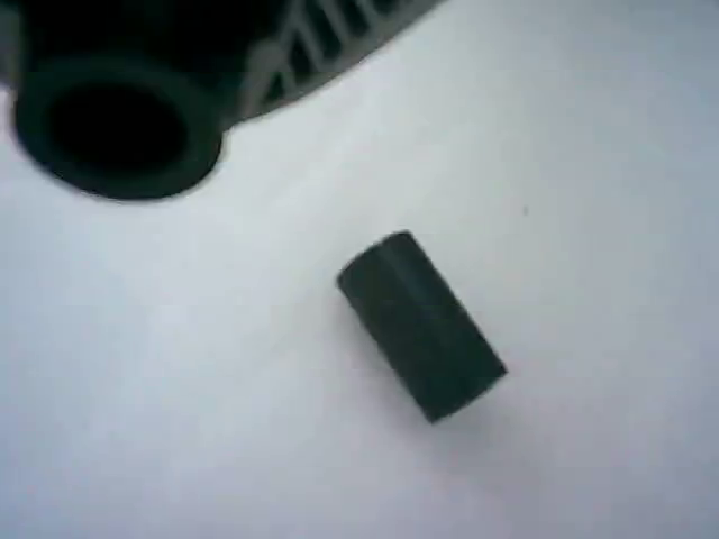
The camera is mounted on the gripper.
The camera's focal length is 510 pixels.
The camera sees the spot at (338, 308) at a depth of 25 centimeters.
